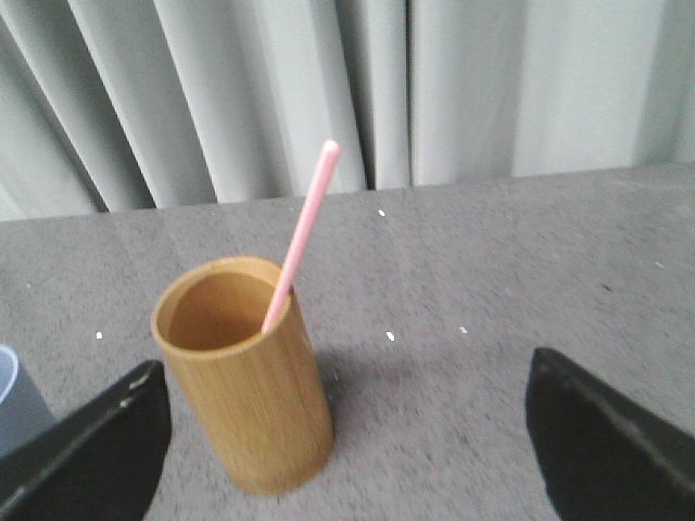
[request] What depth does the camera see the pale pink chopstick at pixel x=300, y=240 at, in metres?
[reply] 0.273 m
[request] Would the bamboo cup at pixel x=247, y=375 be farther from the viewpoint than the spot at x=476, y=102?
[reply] no
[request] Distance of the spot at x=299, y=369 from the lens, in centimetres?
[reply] 29.8 cm
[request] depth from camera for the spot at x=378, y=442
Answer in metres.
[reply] 0.357 m
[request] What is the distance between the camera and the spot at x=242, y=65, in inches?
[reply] 23.2 in
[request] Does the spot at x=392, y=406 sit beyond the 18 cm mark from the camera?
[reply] yes
